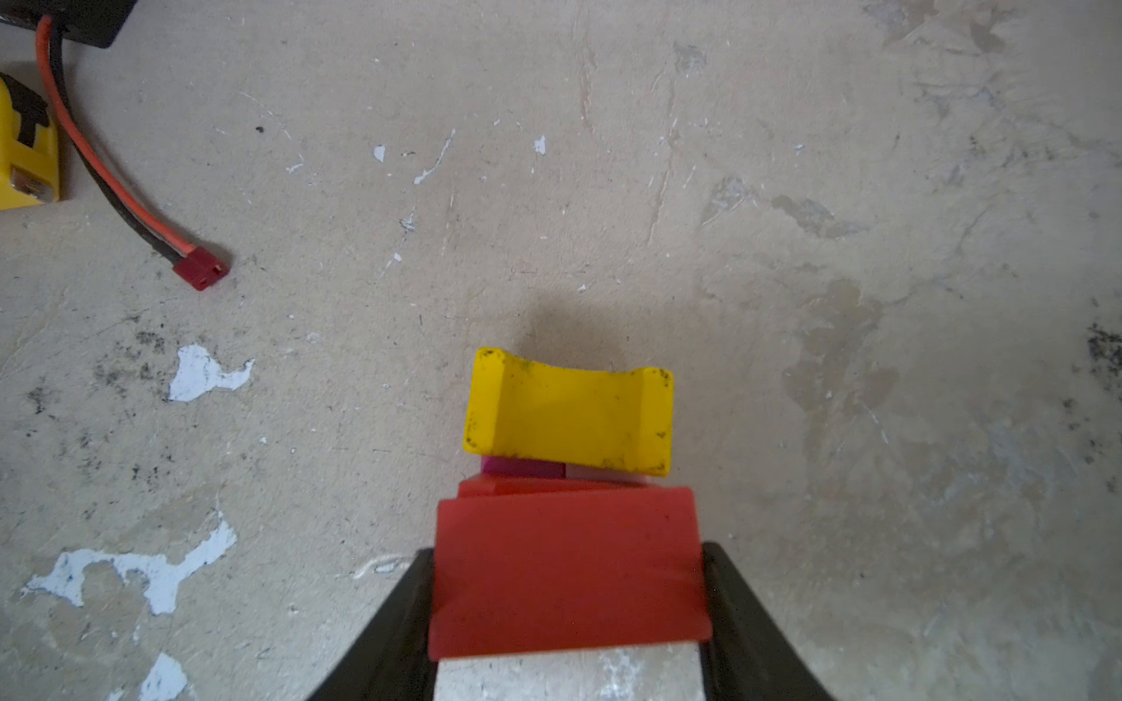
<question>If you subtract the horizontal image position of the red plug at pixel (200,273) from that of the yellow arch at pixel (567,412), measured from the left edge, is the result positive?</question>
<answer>yes</answer>
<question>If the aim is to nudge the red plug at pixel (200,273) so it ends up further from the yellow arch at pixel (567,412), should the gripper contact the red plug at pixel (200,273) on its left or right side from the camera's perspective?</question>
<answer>right</answer>
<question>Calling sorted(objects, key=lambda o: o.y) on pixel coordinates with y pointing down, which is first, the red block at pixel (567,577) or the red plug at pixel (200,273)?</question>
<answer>the red plug</answer>
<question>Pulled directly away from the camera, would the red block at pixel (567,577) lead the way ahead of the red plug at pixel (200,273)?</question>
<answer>no</answer>
